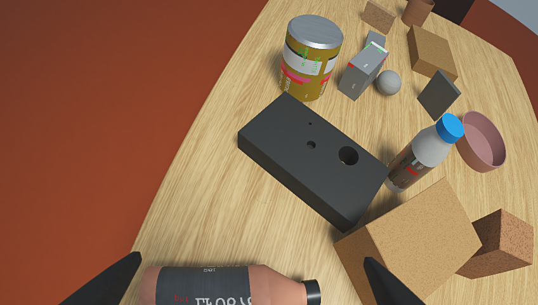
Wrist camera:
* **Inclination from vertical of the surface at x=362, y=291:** 0°
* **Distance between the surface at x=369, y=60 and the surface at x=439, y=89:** 0.133 metres
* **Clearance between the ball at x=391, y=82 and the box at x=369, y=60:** 0.004 metres
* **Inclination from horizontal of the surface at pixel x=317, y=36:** 0°
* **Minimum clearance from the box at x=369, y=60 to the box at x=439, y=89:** 0.083 metres
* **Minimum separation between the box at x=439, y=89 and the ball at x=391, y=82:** 0.046 metres
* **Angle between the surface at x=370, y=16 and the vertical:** 0°
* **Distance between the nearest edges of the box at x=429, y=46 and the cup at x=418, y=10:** 0.043 metres
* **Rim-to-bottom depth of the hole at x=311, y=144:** 0.010 metres
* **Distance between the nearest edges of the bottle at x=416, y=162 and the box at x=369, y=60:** 0.114 metres
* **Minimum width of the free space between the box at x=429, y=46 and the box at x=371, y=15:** 0.048 metres
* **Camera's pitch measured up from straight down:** 29°
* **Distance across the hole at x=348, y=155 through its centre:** 0.026 metres
